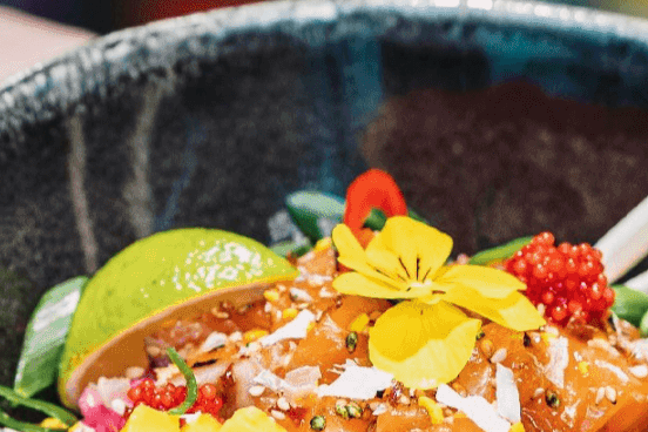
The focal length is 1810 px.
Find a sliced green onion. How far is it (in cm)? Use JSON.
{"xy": [47, 336], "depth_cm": 32.7}
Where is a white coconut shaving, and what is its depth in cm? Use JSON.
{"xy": [358, 383], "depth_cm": 29.4}
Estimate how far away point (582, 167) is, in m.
0.349
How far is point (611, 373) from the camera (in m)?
0.300
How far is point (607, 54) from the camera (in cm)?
33.7
